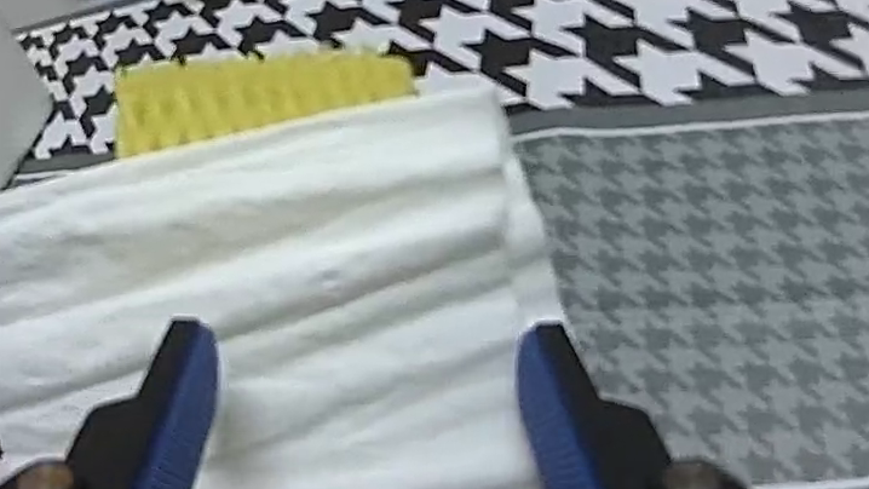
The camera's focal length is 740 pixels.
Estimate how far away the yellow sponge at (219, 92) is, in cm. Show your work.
Actual size ≈ 6.3 cm
Opposite edges: (117, 114), (396, 56)
Size in the image = sqrt((396 - 117)^2 + (114 - 56)^2) = 285 px
Depth = focal length * actual size / size in the image = 740 * 6.3 / 285 = 16.4 cm
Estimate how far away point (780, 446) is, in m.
0.125
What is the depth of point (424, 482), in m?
0.119
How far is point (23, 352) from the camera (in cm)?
14.2
